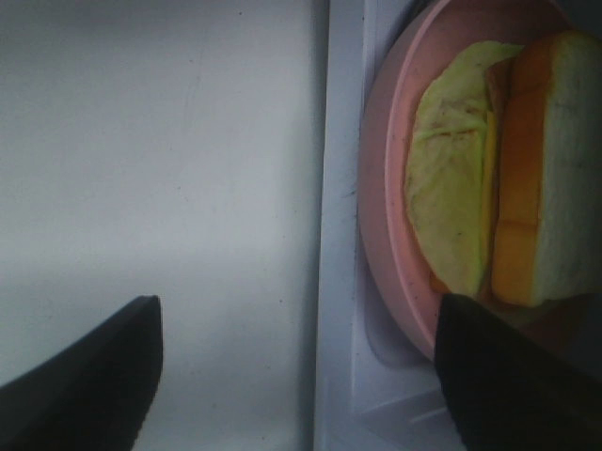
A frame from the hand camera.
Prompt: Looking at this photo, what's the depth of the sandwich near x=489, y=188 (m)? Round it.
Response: approximately 0.24 metres

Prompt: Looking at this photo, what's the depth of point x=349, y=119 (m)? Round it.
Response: approximately 0.23 metres

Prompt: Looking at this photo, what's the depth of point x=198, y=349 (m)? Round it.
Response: approximately 0.24 metres

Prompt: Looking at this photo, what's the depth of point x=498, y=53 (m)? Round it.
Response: approximately 0.25 metres

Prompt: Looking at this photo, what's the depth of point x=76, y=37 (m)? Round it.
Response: approximately 0.20 metres

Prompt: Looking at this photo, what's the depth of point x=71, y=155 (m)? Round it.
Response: approximately 0.20 metres

